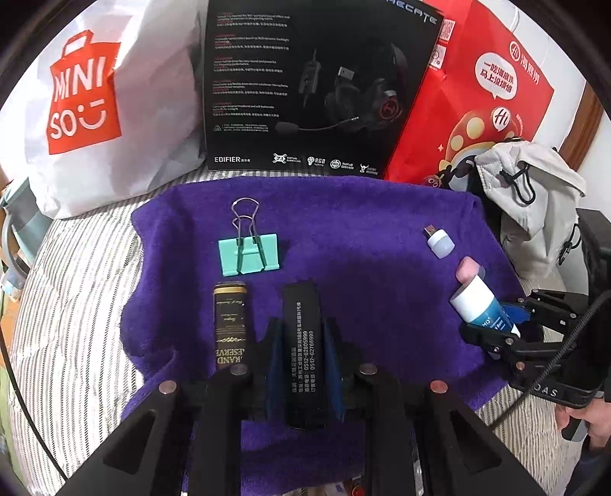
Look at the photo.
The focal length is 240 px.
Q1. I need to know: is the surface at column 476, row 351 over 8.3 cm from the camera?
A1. Yes.

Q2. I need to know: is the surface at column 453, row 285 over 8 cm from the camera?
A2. Yes.

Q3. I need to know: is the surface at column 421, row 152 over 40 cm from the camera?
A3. No.

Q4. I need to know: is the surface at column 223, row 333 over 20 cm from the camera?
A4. No.

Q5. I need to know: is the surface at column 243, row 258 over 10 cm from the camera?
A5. Yes.

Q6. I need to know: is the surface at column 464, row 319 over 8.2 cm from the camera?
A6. Yes.

